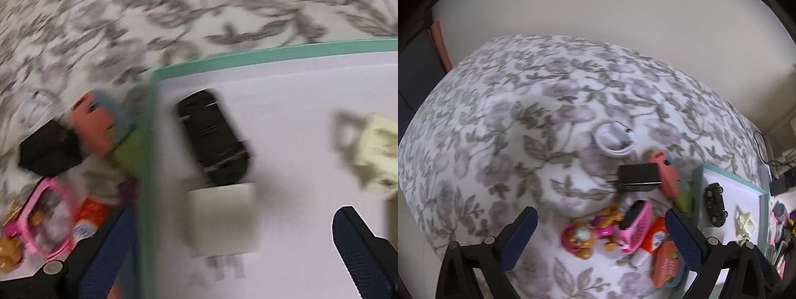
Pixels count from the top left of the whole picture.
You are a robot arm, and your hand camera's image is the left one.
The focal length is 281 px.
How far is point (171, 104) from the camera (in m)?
0.228
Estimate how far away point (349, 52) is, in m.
0.209
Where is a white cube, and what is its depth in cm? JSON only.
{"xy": [224, 222], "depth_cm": 15.7}
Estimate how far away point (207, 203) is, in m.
0.163
